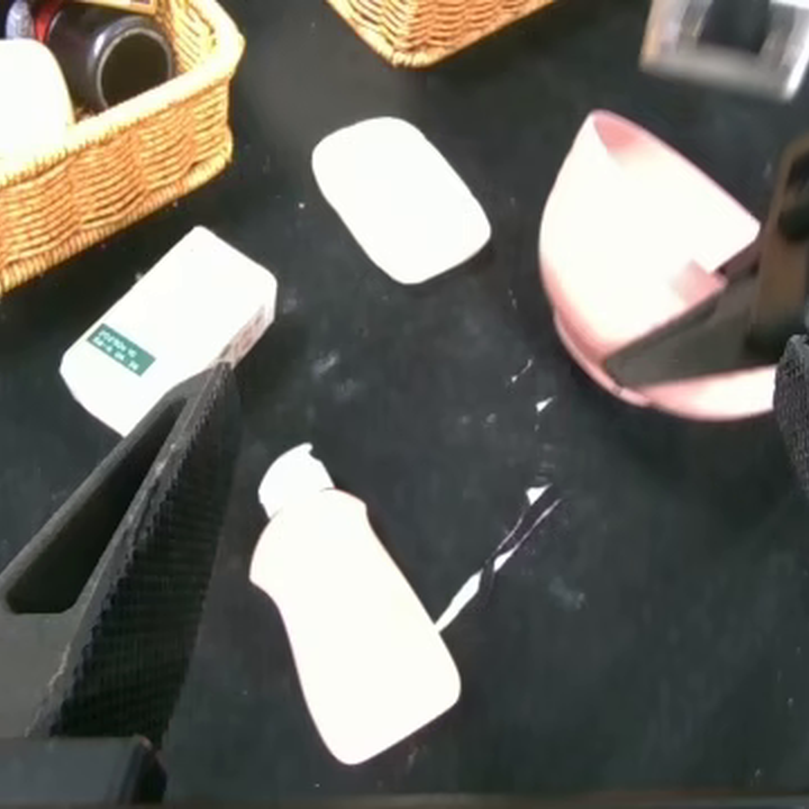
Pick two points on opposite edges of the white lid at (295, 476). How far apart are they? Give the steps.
Real size ≈ 2.7 cm
Edge pixels: (259, 494), (322, 464)
Apparent size = √((322 - 259)² + (494 - 464)²) = 70 px
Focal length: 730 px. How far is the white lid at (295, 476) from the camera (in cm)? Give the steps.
Distance = focal length · real size / apparent size = 730 · 2.7 / 70 = 28.2 cm
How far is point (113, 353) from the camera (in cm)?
26.5
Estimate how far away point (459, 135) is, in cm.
40.7
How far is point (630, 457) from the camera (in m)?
0.35
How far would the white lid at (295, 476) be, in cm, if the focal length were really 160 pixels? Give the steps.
Distance = focal length · real size / apparent size = 160 · 2.7 / 70 = 6.2 cm
